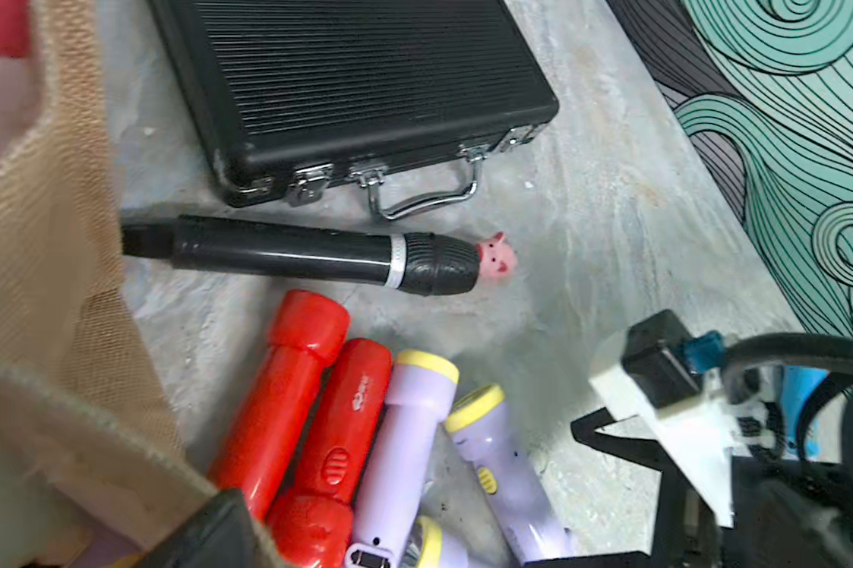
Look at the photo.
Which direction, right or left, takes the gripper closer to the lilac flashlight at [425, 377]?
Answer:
left
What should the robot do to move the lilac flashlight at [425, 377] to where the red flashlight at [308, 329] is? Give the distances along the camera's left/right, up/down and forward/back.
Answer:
left: 6.7 centimeters, then up: 3.4 centimeters, then back: 2.3 centimeters
